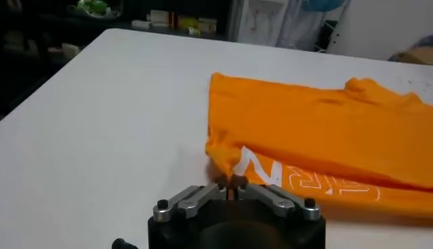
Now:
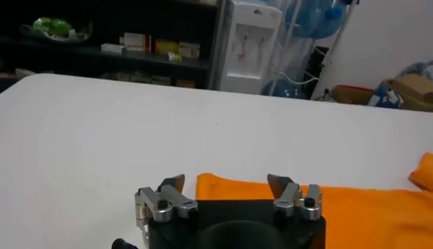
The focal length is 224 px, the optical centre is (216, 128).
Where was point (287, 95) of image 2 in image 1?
hidden
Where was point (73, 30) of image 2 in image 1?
[109, 8]
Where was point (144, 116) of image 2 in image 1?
[179, 51]
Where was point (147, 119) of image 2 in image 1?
[182, 53]
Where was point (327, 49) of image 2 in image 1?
[336, 22]
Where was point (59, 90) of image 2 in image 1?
[126, 37]
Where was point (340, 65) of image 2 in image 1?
[350, 38]
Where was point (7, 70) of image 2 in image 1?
[55, 45]
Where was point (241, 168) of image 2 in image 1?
[237, 75]
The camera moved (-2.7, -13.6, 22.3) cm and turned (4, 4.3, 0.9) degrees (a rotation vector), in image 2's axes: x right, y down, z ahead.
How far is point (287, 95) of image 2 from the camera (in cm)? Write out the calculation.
Same point in image 1: hidden, so can't triangulate
Depth by eye ≈ 166.1 cm
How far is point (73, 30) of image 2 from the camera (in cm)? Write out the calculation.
Same point in image 1: (109, 8)
Lens distortion: small
Corrected for the turn = (109, 8) rotated by (-4, -4.3, -0.9) degrees = (90, 25)
Shift in x = 90 - 73 = 17 px
Pixels from centre = 90 - 216 = -126 px
Depth = (focal length × move right - pixels from centre × move ahead) / shift = (224 × (-2.7) - (-126) × 22.3) / 17 = (-604.8 - (-2809.8)) / 17 = 2205 / 17 = 129.7 cm
